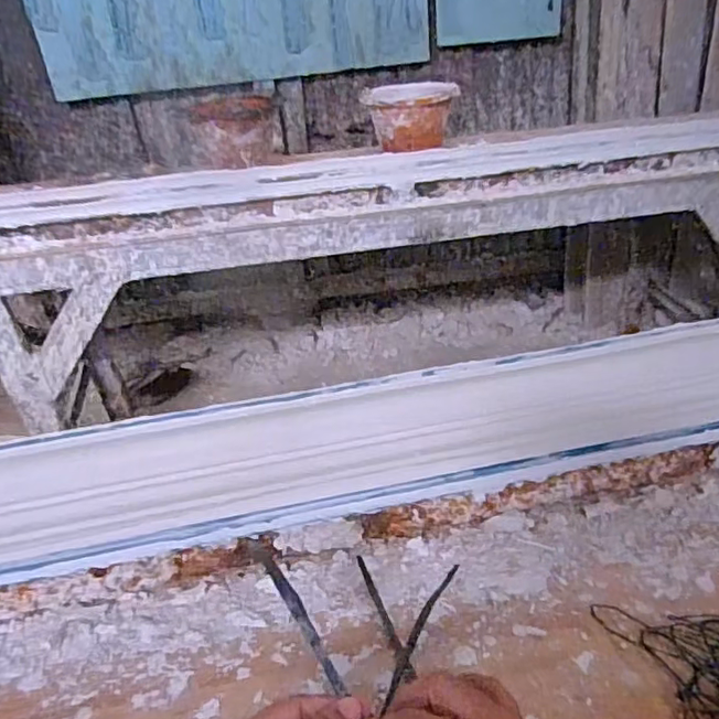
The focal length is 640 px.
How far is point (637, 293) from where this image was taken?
244.1 cm

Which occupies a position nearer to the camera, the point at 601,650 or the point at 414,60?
the point at 601,650

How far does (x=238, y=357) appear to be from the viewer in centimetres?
245.1

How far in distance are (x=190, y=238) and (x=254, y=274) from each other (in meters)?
1.210

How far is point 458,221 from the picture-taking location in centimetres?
146.9

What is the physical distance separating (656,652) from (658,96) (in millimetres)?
2293

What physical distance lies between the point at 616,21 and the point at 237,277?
159.5 centimetres

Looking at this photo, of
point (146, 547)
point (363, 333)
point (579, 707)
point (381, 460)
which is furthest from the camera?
point (363, 333)

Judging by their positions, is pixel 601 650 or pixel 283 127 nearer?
pixel 601 650

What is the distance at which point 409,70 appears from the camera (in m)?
2.242

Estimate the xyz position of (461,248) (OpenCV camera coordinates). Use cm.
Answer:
(42.0, -45.0, 263.1)

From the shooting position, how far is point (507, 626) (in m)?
0.478

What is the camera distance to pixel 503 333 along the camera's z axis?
101.48 inches

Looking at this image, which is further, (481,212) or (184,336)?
(184,336)

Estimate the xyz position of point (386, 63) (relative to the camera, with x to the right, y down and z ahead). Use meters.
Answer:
(0.093, -0.984, 2.195)

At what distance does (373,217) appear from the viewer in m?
1.421

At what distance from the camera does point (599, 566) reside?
51.9cm

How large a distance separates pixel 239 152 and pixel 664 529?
1446 millimetres

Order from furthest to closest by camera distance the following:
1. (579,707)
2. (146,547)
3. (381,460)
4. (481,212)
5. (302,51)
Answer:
(302,51), (481,212), (381,460), (146,547), (579,707)

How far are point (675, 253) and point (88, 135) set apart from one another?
2096 mm

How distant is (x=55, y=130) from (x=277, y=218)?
4.026 ft

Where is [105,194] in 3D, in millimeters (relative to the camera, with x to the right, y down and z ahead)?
(-572, -368, 1488)

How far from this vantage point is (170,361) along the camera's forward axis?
2.515 meters
